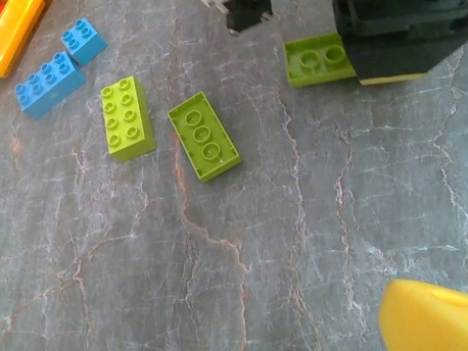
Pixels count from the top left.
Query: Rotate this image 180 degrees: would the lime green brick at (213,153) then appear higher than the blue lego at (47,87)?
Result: yes
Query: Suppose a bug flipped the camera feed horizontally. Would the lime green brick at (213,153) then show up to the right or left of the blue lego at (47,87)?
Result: left
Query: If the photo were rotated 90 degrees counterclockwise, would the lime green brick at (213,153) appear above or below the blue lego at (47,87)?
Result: above
